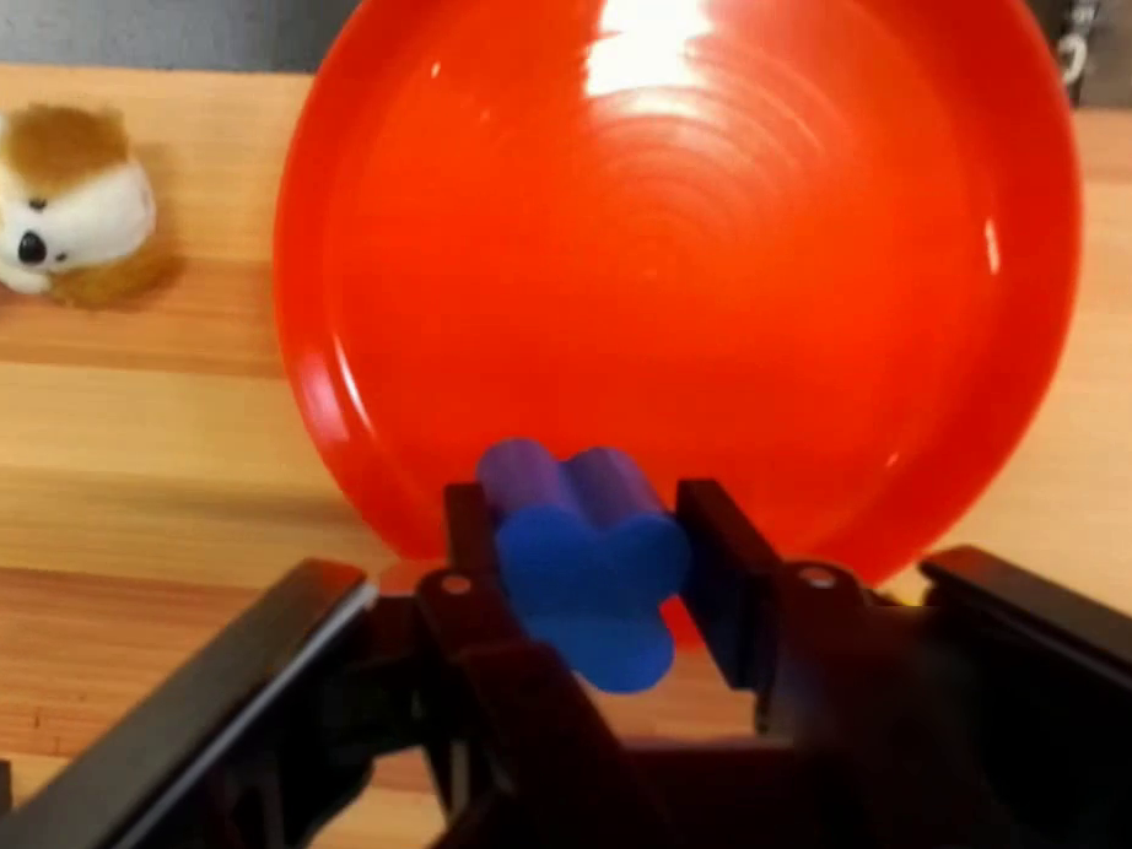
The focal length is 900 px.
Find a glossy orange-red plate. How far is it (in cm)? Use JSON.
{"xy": [663, 282], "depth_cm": 21.8}
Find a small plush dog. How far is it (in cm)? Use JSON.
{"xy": [26, 209], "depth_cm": 19.9}
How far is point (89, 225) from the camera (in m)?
0.206
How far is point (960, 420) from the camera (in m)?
0.213
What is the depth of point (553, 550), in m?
0.157
